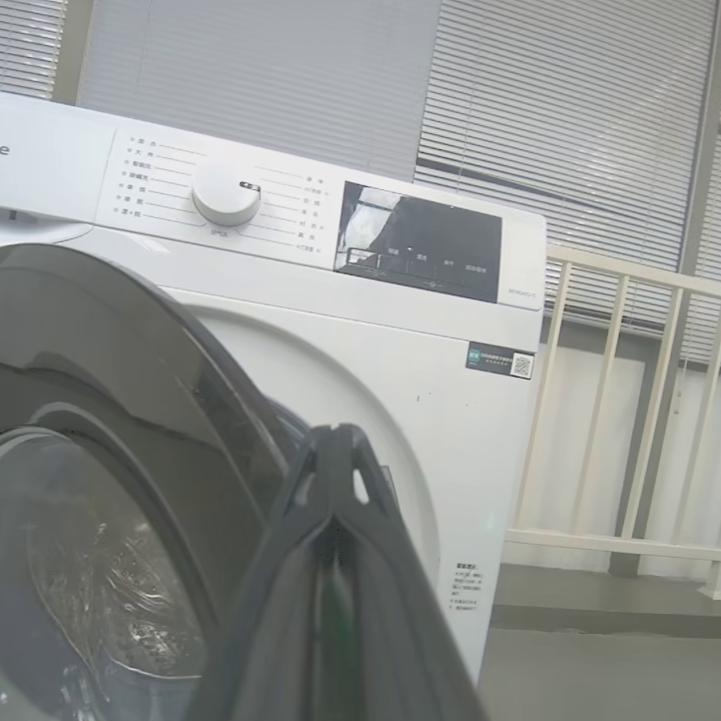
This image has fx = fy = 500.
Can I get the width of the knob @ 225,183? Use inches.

Approximately 2.1 in.

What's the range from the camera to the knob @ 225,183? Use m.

Approximately 0.384 m.

